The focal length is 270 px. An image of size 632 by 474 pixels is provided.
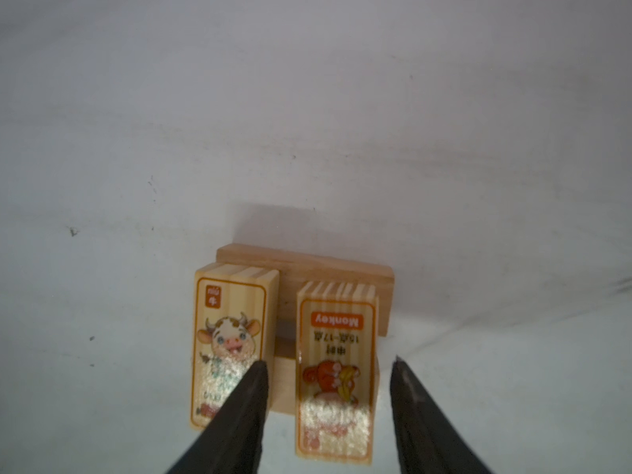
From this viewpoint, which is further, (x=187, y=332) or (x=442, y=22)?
(x=187, y=332)

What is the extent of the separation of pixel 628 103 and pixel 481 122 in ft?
0.183

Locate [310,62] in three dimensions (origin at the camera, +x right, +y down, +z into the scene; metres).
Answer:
(-0.002, -0.071, 0.112)

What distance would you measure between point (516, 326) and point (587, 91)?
0.095m

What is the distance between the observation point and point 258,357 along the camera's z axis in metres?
0.102

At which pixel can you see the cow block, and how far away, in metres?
[228,328], 0.102 metres

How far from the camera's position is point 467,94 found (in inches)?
4.13

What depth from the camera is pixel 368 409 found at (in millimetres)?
97

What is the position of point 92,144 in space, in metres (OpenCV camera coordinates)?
(-0.107, -0.042, 0.131)

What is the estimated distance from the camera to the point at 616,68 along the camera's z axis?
0.096 meters

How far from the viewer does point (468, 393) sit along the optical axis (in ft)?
0.400

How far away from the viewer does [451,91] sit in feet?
0.347

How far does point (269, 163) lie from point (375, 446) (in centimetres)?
13.6

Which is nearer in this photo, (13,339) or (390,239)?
(390,239)

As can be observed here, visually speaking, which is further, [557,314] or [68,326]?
[68,326]

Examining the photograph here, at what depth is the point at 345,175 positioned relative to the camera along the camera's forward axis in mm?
116

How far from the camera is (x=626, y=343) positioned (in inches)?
4.30

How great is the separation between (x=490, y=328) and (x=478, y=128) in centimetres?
8.1

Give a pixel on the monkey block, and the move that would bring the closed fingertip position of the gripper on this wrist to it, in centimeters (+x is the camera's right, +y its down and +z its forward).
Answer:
(337, 369), offset (0.4, -0.2, 0.0)
